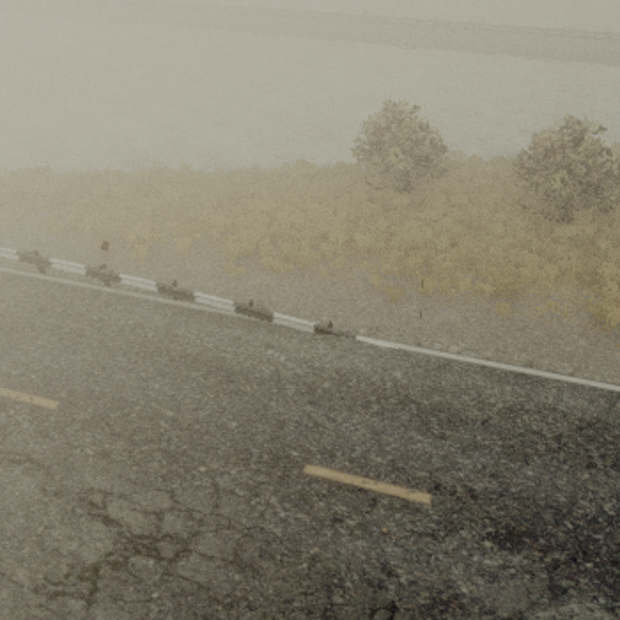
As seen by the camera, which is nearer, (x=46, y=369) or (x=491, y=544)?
(x=491, y=544)

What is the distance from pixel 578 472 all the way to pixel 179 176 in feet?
53.1

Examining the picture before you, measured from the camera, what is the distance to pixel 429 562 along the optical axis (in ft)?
28.9

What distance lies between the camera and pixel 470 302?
14.0 meters

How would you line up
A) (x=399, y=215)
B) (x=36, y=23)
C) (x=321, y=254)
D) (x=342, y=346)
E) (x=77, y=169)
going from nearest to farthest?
(x=342, y=346) < (x=321, y=254) < (x=399, y=215) < (x=77, y=169) < (x=36, y=23)

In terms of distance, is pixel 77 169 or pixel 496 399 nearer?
pixel 496 399

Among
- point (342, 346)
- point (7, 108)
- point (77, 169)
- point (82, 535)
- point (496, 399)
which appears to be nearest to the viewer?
point (82, 535)

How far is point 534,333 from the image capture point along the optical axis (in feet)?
42.2

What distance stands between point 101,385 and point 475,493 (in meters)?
7.66

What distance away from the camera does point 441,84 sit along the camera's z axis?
29615 millimetres

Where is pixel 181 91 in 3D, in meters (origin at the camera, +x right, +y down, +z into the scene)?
(-6.68, -11.78, 30.44)

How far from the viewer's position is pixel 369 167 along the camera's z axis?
19.9 metres

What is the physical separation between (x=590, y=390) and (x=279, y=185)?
40.6ft

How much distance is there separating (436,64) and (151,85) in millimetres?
16576

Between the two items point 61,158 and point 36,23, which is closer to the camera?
point 61,158

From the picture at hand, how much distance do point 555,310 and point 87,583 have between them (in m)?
10.9

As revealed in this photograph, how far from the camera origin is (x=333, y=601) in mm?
8586

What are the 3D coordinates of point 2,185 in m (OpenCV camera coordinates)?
(-10.65, -4.54, 21.30)

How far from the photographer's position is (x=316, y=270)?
15.5 meters

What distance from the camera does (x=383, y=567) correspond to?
8.84 metres

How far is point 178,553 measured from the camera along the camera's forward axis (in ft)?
30.9
